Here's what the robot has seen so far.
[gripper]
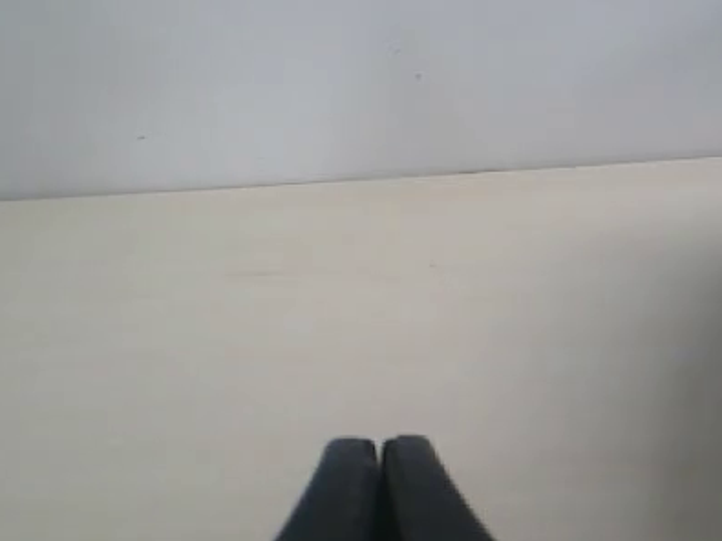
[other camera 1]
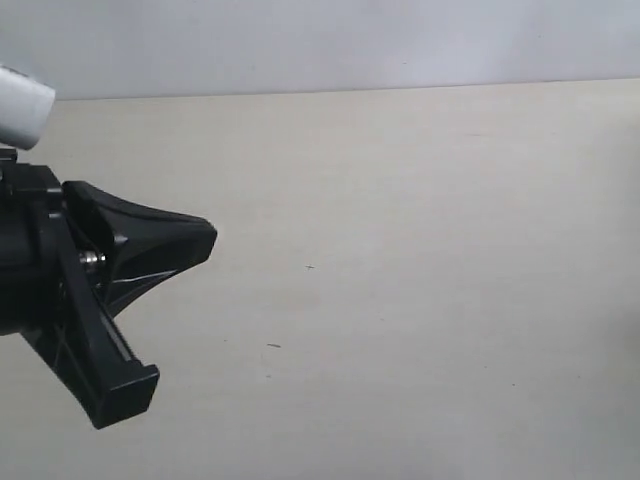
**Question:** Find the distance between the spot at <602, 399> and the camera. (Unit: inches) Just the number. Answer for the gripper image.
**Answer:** 16.8

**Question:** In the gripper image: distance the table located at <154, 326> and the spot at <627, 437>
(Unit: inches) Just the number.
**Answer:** 10.3

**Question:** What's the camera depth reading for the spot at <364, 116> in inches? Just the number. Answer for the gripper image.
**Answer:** 26.3

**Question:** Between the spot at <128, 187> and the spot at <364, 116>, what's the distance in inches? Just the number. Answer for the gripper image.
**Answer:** 7.5

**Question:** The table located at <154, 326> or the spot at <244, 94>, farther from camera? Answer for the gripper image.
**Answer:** spot at <244, 94>

